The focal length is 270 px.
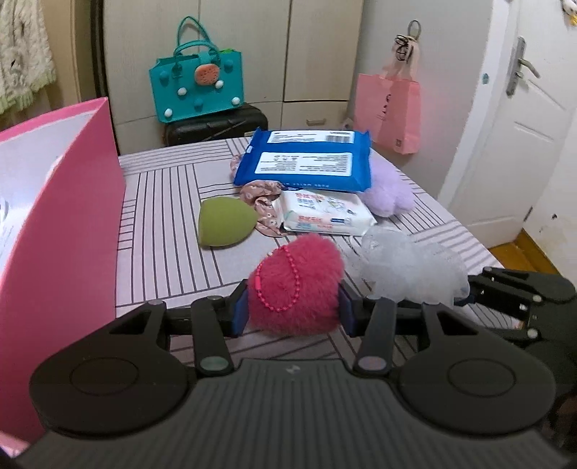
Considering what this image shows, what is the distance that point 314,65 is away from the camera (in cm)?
101.0

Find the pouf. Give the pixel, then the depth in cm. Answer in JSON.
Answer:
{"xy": [408, 267], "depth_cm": 15.5}

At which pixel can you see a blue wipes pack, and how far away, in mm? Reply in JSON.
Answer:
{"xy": [307, 162], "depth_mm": 252}

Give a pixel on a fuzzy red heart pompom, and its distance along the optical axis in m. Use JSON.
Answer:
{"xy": [299, 285], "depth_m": 0.135}

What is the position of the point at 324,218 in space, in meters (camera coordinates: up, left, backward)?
(0.003, -0.028, -0.229)

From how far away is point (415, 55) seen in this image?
731mm

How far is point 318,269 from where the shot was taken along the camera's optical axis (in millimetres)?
141

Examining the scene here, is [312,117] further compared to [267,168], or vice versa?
[312,117]

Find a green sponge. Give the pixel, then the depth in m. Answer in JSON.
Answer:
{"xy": [225, 224], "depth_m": 0.204}

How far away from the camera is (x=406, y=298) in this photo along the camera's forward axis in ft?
0.49

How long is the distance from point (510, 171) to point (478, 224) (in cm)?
29.3

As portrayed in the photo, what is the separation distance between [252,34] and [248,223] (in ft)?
3.08

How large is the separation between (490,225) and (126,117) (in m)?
1.66

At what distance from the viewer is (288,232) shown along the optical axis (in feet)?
0.79

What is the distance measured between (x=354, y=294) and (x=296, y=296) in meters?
0.03

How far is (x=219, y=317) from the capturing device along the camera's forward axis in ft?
0.34

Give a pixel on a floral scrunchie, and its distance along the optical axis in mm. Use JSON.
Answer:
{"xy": [263, 202], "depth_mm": 250}

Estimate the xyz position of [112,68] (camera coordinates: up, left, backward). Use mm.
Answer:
(541, 627, -674)

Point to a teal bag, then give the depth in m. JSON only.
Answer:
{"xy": [197, 87], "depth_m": 0.729}

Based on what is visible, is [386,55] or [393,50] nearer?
[393,50]

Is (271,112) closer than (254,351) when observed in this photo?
No

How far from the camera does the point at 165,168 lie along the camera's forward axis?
31.4cm

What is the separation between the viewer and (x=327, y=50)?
980mm
